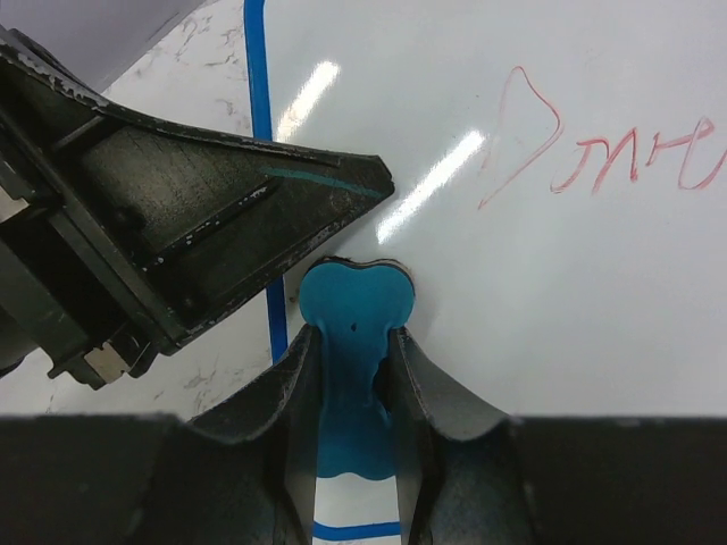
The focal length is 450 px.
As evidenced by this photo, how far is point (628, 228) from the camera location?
0.521 ft

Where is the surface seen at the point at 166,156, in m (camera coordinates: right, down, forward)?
(-0.056, -0.034, 0.127)

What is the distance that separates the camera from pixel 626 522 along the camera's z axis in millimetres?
29

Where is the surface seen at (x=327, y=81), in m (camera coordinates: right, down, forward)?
(-0.011, -0.064, 0.148)

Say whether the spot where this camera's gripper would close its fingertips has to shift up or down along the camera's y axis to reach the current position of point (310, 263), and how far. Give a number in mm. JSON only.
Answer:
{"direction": "up", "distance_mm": 24}

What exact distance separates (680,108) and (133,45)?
442 mm

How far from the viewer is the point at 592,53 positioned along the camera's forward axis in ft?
0.492

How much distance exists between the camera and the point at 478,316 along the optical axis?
0.165 m

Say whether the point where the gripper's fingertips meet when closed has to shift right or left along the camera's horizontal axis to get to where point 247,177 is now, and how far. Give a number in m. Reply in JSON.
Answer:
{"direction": "left", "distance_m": 0.033}

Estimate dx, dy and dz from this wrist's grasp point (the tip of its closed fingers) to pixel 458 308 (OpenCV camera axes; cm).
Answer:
(3.8, -0.8, 1.6)

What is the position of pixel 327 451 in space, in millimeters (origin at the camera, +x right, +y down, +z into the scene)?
(-11, 56, 140)

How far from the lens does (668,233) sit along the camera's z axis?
0.160 meters

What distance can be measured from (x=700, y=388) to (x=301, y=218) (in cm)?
15.9

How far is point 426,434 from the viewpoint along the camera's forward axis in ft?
0.219

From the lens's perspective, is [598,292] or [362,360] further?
[598,292]

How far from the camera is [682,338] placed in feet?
0.526

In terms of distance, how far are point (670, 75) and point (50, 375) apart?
21.5 centimetres

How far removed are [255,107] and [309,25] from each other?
0.031 m

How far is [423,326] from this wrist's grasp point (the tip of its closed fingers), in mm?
32

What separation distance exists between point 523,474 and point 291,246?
0.372ft

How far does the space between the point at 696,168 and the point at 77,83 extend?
20.4 centimetres

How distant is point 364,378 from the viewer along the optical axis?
0.136 m

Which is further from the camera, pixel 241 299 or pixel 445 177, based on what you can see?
pixel 445 177

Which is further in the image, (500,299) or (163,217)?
(500,299)

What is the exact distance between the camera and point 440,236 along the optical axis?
0.523ft
